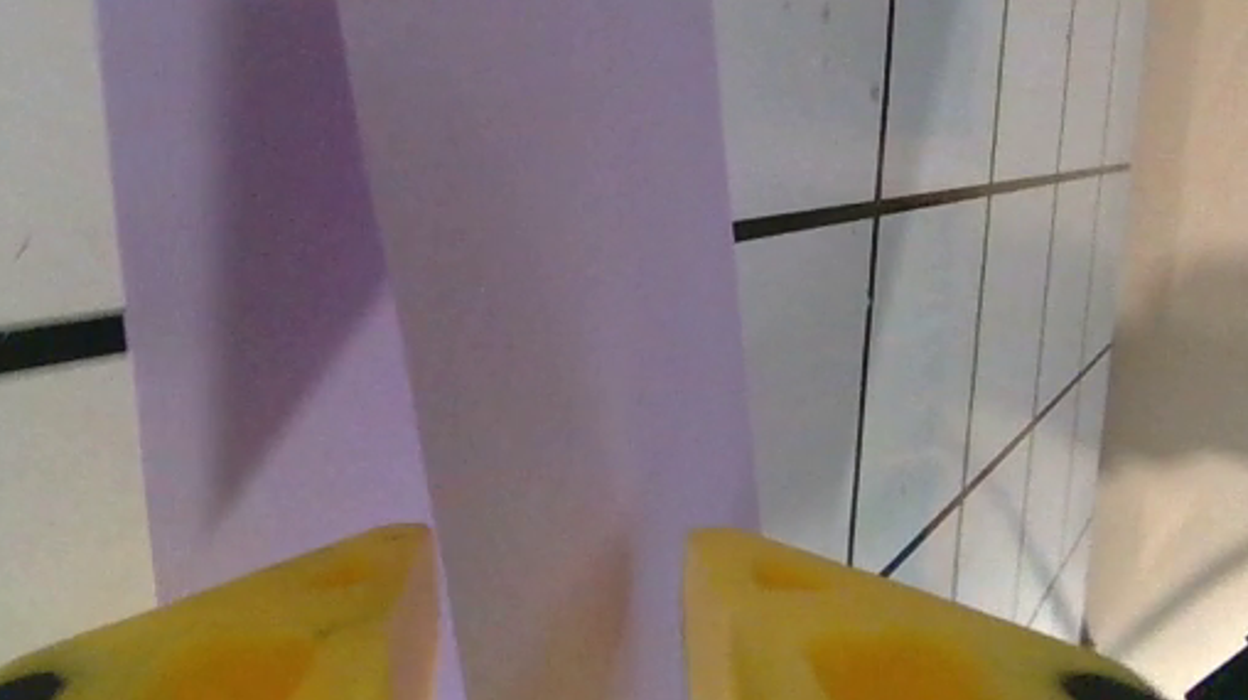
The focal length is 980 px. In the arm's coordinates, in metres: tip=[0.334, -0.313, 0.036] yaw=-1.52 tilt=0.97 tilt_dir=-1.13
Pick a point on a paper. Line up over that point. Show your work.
Paper: at (526, 40)
Going straight down, the gripper lands at: (472, 542)
Gap right in the picture ≈ 0.018 m
Gap up in the picture ≈ 0.052 m
Picture right, in the arm's axes = (cos(yaw), sin(yaw)) = (cos(-1.52), sin(-1.52)) = (0.051, -0.999)
Picture up, in the arm's axes = (-sin(yaw), cos(yaw)) = (0.999, 0.051)
Move = gap right × picture right + gap up × picture up = 0.018 × (0.051, -0.999) + 0.052 × (0.999, 0.051) = (0.053, -0.015) m
Goal = tip + move = (0.334, -0.313) + (0.053, -0.015) = (0.387, -0.328) m
Distance to move = √(0.053² + (-0.015)²) = 0.055 m
Lined up before moving (within 0.02 m)? 0.055 ≥ 0.02, so no
